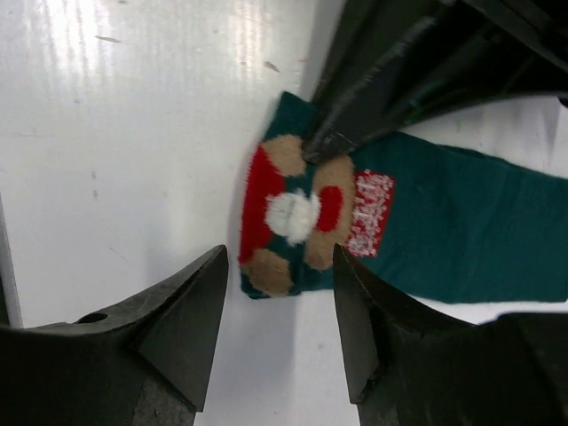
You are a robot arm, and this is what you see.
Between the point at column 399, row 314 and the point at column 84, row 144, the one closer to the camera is the point at column 399, row 314.
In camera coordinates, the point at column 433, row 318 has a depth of 7.5 cm.
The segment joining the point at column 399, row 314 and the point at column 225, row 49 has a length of 12.7 cm.
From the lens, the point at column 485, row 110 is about 19.5 cm away.
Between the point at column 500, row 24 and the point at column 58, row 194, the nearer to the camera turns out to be the point at column 500, row 24.
